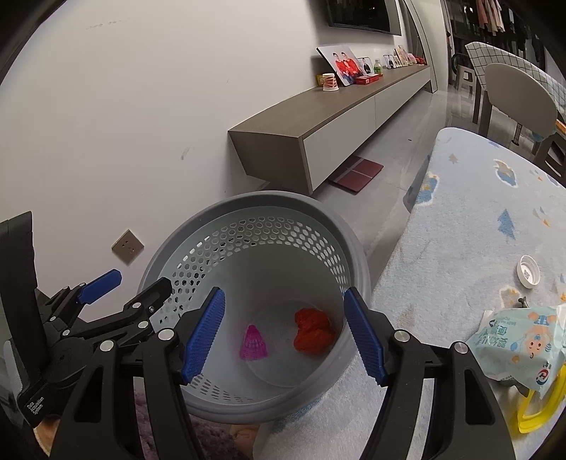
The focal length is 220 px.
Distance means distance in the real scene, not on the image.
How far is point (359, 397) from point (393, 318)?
7.2cm

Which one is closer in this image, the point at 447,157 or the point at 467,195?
the point at 467,195

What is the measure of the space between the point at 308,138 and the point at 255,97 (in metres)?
0.349

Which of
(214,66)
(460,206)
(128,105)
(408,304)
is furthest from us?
(214,66)

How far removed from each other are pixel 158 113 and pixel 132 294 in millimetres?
611

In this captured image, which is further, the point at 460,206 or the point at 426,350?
the point at 460,206

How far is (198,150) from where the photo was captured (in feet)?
2.067

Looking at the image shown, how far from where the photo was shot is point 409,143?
1.063 m

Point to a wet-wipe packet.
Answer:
[520,340]

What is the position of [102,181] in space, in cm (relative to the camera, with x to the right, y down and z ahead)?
(-50.9, -16.9, 43.4)

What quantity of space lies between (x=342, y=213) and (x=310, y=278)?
1.851ft

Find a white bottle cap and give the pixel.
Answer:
(529,272)

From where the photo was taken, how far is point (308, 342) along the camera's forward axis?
1.074ft

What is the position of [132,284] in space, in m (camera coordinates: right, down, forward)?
(-0.533, 0.150, 0.621)

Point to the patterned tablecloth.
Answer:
[478,219]

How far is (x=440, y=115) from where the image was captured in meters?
1.317

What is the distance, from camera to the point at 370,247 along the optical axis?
71.8 centimetres

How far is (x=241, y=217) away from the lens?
11.72 inches

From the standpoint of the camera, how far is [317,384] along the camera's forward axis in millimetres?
126

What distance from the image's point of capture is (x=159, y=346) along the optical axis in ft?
0.211
